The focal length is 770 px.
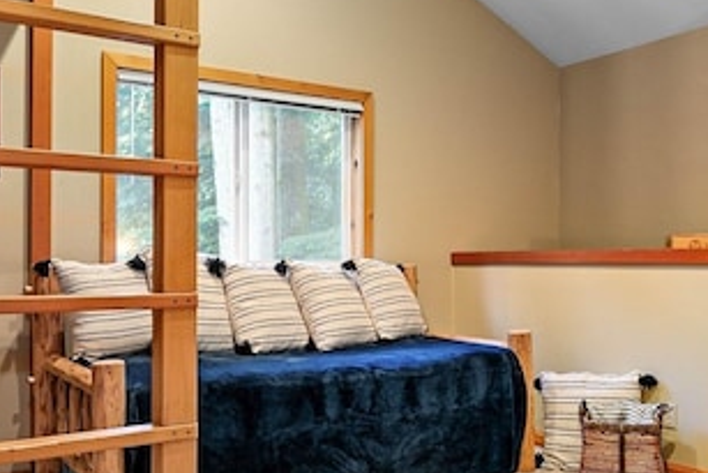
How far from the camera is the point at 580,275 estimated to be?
3.91 meters

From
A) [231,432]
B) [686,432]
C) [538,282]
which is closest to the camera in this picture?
[231,432]

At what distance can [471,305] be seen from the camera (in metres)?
4.56

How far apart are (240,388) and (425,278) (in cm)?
205

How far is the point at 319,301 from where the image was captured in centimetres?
365

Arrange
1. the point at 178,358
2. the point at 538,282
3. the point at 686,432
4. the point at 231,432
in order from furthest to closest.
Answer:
the point at 538,282, the point at 686,432, the point at 231,432, the point at 178,358

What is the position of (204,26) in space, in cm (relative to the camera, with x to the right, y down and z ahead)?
(-75, -104, 389)

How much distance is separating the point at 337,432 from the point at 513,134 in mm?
2657

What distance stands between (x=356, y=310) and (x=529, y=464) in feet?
3.59

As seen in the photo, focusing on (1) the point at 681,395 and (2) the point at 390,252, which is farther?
(2) the point at 390,252

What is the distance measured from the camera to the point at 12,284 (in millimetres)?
3374

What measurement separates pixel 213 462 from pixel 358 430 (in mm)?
613

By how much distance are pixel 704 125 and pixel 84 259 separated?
3319 millimetres

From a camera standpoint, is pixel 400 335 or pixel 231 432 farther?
pixel 400 335

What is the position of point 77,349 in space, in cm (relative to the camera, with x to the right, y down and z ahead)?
(-109, 45, 303)

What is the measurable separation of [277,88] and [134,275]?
53.6 inches

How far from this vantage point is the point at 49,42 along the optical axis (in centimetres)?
345

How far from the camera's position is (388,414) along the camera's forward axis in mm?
3068

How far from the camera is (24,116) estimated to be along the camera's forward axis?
3429mm

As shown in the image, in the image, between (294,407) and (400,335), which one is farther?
(400,335)

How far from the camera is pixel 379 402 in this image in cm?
305

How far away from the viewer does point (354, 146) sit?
4.42 metres

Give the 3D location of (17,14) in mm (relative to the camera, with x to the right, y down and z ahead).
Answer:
(-705, -462, 1642)
